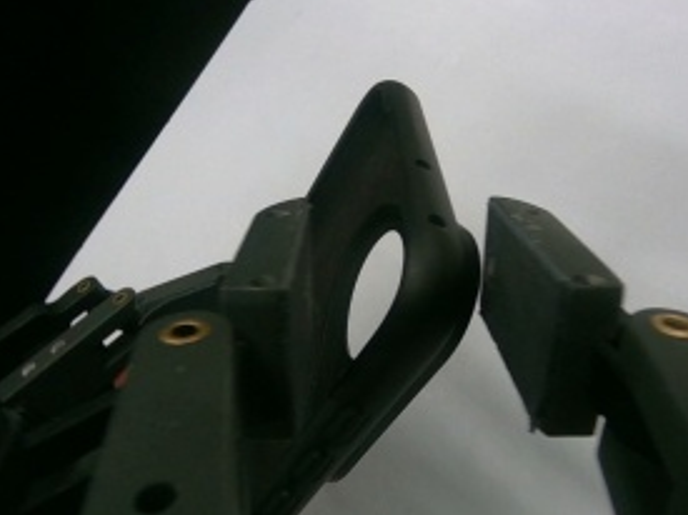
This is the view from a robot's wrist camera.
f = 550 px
I need the actual distance from the surface at x=684, y=276 to the surface at x=519, y=406, not the on-screen one. No need to be exact. Spell it out.
Seven centimetres.

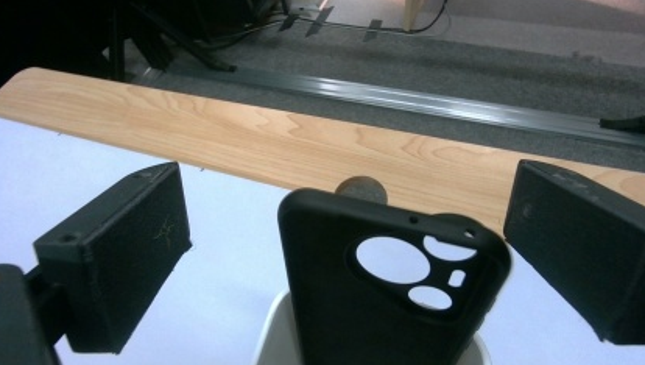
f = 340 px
I need the actual distance from the surface at x=189, y=24 to the surface at x=94, y=99, not the on-screen one. No need to be exact. Spell it out.
One hundred four centimetres.

